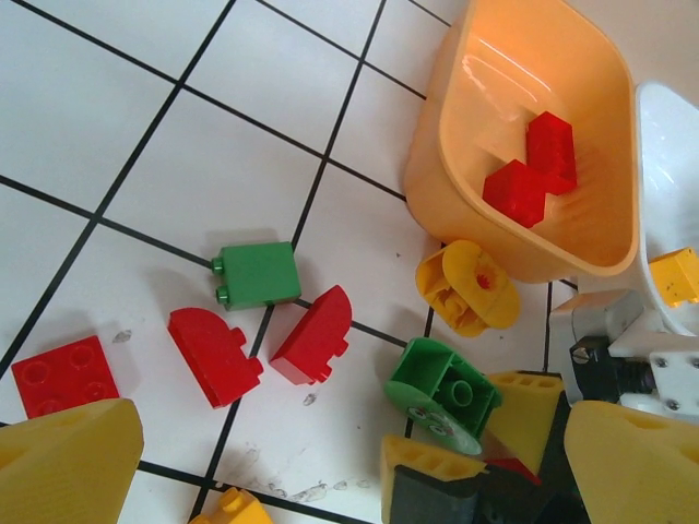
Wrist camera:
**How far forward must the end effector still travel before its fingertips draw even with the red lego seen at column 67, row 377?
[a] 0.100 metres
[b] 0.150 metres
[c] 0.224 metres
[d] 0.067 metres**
d

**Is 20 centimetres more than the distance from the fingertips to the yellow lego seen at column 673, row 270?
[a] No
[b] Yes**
a

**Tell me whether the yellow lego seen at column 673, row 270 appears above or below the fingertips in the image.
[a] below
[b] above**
b

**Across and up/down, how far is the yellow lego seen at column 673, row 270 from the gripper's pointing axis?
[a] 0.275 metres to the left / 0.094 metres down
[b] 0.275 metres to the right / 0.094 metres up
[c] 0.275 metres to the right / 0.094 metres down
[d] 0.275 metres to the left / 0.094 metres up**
c

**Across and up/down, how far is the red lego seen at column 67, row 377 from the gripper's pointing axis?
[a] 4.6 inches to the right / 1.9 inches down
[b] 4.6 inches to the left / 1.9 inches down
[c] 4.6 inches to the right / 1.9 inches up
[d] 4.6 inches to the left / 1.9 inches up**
b

